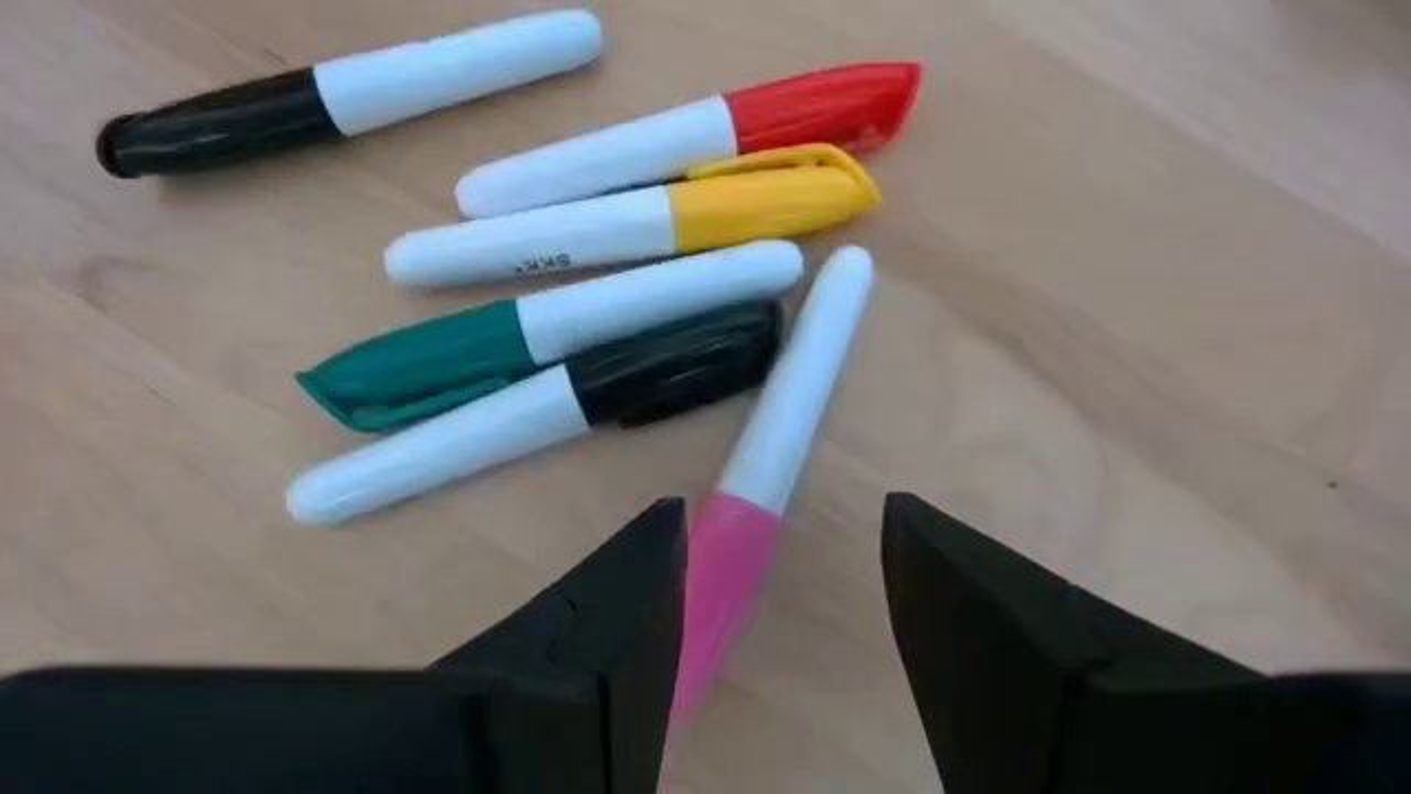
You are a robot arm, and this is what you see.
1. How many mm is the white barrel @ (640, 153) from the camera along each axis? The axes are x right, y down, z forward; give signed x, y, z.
(-13, -45, 131)
